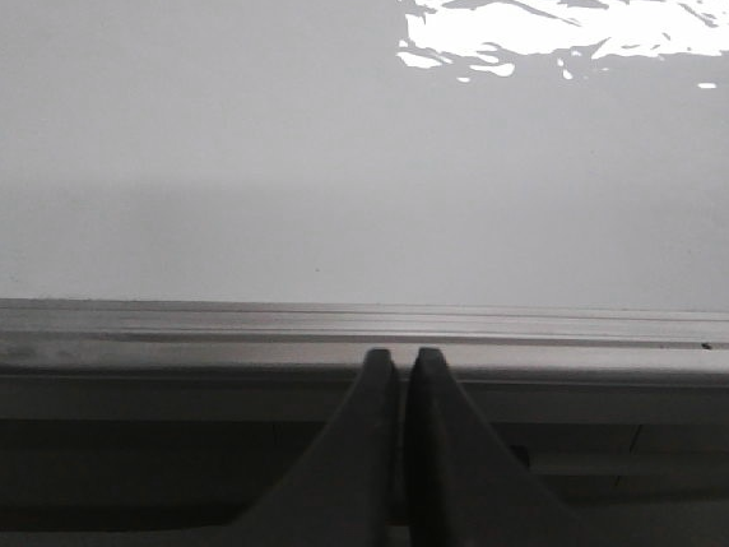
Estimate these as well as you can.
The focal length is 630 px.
Based on this wrist cam shot, is the whiteboard at pixel [254, 165] left of where the TCP is now? Return a boolean.
true
Please tell me how far I should go up or down in the tool frame to center on the whiteboard at pixel [254, 165]. Report lengths in centimetres.
2 cm up
How far in the gripper's pointing direction does the whiteboard at pixel [254, 165] lie beyond the fingertips in centimetres?
8 cm
